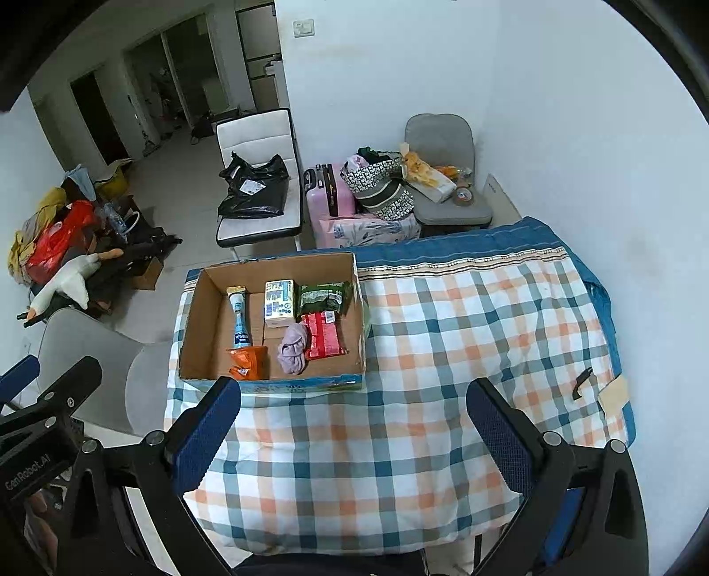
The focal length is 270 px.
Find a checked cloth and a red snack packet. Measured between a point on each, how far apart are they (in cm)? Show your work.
Checked cloth: at (385, 468), depth ≈ 41.2 cm
Red snack packet: at (321, 324), depth ≈ 53.1 cm
Gap in the image plane ≈ 27.3 cm
Depth gap = 53.1 − 41.2 = 11.9 cm
Straight-line distance = √(gap in the image plane² + depth gap²) = √(27.3² + 11.9²) = 29.8 cm
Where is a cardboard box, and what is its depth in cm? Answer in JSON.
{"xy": [205, 360], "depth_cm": 49.8}
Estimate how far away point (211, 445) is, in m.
0.079
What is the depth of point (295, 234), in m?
1.195
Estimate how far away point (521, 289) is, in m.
0.568
